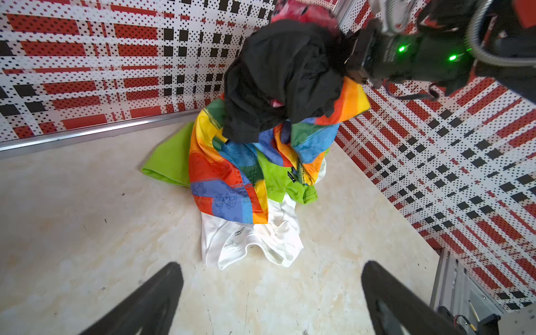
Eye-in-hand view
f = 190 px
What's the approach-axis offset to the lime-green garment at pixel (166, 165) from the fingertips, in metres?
0.282m
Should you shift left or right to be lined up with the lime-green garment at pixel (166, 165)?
left
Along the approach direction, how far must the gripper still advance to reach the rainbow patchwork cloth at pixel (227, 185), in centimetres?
22.5cm
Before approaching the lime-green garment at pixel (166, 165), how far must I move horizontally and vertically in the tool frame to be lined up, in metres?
left: 0.207m and down: 0.082m
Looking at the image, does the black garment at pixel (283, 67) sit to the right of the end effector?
yes
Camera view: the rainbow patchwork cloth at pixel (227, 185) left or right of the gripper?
left
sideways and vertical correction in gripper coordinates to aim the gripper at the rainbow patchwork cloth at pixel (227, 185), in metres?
left: 0.072m and down: 0.092m
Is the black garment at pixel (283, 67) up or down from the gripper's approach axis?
up
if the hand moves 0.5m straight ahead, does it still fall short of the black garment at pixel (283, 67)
no
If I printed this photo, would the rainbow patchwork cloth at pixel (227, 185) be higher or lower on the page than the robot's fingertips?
higher
